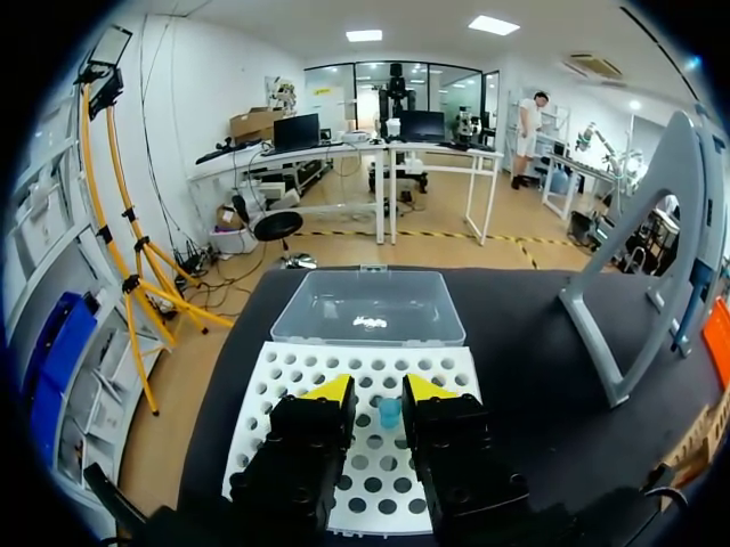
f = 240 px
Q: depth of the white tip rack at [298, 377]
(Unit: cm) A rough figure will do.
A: 13 cm
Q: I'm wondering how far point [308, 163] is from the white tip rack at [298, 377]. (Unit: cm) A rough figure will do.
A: 334 cm
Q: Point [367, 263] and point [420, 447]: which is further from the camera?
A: point [367, 263]
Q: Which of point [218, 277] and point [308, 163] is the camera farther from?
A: point [308, 163]
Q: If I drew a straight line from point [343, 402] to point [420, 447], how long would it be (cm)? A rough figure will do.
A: 3 cm
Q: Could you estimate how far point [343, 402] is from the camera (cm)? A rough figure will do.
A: 8 cm
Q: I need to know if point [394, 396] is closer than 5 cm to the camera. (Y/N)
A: N
